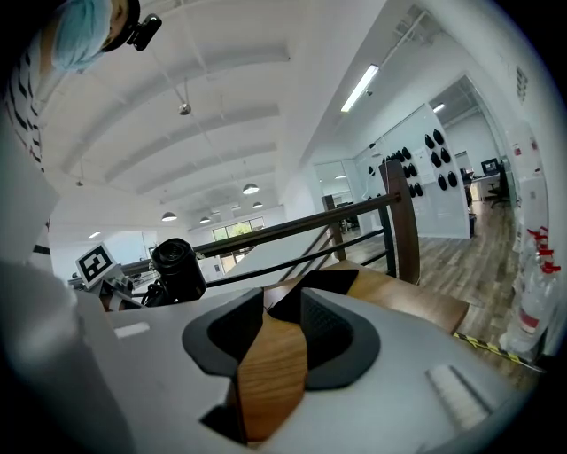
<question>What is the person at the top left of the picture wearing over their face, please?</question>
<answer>A light blue face mask.</answer>
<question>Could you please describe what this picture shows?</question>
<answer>A fisheye view from a gripper shows a wooden chair in a bright, white office-like space, with a masked person at the upper left and dark objects hanging on a wall in the background.</answer>
<question>Depth to the point at (326, 282), please. Answer in feet. Leave out the unit.</question>
<answer>2</answer>
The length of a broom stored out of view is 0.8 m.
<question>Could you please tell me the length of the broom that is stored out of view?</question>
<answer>0.8 m.</answer>
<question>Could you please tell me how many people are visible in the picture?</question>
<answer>There is one person partly visible.</answer>
<question>what depth is the point at (299, 136) at
Answer in feet. Leave out the unit.</question>
<answer>9</answer>
